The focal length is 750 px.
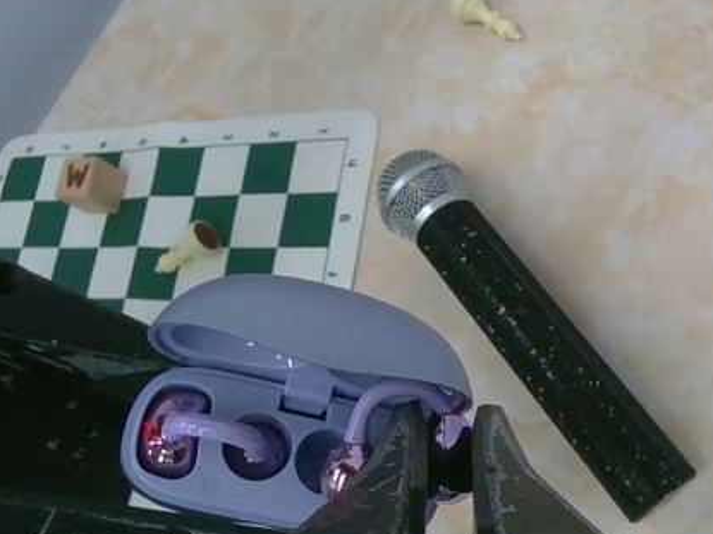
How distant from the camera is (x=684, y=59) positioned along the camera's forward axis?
40.3 centimetres

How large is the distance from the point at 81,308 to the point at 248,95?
391 millimetres

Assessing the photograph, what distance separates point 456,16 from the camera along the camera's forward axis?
478 millimetres

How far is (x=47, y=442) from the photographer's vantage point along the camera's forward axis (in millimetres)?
195

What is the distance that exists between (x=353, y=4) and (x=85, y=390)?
0.403 m

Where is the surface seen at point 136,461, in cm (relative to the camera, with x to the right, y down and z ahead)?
(-4.0, 3.6, 14.3)

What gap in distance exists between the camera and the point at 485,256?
14.93 inches

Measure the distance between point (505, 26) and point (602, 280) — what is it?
174mm

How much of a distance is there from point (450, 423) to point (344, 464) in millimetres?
25

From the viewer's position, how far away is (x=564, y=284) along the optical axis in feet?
1.289

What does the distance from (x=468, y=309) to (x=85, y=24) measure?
18.72 inches

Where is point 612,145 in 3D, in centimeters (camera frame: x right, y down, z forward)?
(14.4, -6.9, 40.7)

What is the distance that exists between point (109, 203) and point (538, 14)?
0.318 metres

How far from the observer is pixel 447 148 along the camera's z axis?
0.455 meters

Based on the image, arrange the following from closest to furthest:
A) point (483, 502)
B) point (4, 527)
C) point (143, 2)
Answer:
point (483, 502) < point (4, 527) < point (143, 2)

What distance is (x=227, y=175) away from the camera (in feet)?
1.719

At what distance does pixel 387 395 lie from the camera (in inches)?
5.63

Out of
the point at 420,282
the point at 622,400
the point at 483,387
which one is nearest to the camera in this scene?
the point at 622,400

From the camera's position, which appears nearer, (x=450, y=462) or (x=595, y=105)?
(x=450, y=462)

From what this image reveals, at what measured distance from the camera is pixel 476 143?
1.467ft

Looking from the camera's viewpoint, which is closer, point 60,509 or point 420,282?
point 60,509

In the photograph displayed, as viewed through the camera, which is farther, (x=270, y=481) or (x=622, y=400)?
(x=622, y=400)

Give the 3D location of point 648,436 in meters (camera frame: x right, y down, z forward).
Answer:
(0.132, 0.077, 0.316)
